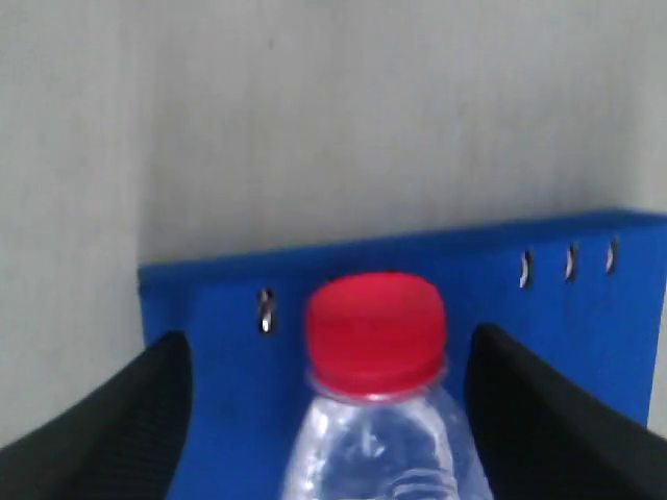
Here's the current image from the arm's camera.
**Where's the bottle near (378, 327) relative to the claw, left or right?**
That's right.

